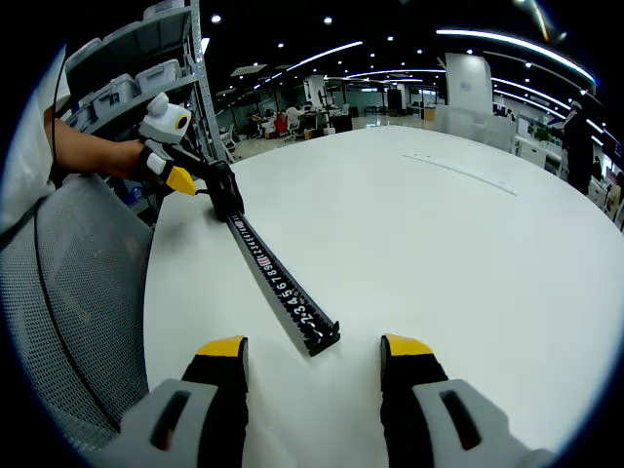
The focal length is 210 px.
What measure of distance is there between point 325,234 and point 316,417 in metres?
0.182

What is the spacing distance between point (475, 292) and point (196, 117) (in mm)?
1714

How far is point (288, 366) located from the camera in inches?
4.72

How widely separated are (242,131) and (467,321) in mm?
6622

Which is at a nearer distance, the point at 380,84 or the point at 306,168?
the point at 306,168

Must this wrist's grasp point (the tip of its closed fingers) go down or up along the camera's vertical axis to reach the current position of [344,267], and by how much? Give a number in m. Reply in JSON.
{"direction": "up", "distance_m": 0.037}

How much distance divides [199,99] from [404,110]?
20.627 feet

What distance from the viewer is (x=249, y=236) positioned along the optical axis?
23.5cm

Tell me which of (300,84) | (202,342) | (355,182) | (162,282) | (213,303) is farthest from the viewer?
(300,84)

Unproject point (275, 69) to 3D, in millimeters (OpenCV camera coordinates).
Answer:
(-1196, -5148, 4522)

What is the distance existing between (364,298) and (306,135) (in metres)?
5.032

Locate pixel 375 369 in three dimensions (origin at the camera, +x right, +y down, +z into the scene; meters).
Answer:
(0.039, 0.082, 0.110)

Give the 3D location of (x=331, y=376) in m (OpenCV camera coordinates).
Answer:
(0.010, 0.086, 0.110)

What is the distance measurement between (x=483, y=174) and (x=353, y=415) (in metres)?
0.505

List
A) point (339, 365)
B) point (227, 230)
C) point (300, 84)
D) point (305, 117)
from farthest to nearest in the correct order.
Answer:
point (300, 84) > point (305, 117) > point (227, 230) > point (339, 365)

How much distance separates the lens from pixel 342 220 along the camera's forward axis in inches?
9.84

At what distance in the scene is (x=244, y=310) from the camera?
162mm

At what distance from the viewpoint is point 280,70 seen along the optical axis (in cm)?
461.8

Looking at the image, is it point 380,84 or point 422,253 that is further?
point 380,84

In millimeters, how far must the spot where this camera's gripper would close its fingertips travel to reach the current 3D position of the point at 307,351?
17

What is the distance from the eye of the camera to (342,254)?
0.661 feet

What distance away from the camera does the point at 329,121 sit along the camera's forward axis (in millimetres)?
4541

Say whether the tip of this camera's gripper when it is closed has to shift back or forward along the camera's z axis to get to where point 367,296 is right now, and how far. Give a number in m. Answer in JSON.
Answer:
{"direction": "forward", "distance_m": 0.032}

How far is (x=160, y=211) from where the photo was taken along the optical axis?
424mm

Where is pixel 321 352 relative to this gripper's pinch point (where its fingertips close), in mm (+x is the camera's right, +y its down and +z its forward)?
(0, 14, 0)

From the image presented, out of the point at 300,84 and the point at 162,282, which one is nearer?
the point at 162,282

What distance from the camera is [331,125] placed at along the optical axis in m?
4.601
